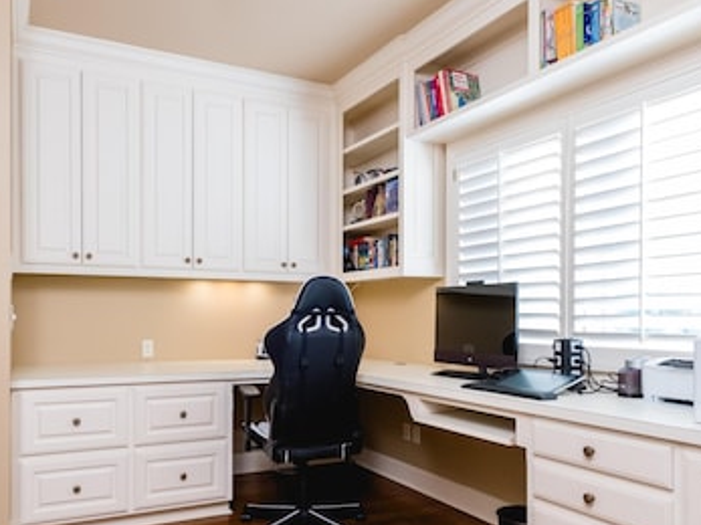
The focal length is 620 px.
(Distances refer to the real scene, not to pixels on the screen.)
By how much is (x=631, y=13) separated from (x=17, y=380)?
3016 mm

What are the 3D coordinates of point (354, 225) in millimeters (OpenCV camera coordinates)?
(12, -233, 4033)

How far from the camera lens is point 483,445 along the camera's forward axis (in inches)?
127

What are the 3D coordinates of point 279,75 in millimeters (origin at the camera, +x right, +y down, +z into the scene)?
(-473, -1202, 4046)

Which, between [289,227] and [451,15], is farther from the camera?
[289,227]

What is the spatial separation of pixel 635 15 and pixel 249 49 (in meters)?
2.03

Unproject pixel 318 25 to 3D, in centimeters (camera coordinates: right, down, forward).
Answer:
(-19, -126, 337)

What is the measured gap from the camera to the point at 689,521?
5.66 feet

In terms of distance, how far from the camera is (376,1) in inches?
125

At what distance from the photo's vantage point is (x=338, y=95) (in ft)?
13.9

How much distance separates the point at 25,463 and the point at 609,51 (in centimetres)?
303

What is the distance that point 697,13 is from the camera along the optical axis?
218cm

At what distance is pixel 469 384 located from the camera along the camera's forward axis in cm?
259

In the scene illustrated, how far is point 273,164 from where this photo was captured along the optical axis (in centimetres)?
403

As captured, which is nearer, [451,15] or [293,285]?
[451,15]

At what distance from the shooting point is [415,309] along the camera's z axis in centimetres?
387

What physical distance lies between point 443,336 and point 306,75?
198 centimetres

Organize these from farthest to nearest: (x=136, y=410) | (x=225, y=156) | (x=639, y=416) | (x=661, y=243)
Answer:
(x=225, y=156)
(x=136, y=410)
(x=661, y=243)
(x=639, y=416)

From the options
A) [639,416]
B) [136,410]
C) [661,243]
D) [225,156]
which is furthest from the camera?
[225,156]

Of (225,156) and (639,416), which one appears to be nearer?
(639,416)

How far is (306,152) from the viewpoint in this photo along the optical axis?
13.7 feet

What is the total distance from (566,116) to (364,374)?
5.07 feet

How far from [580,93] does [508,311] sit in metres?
1.00
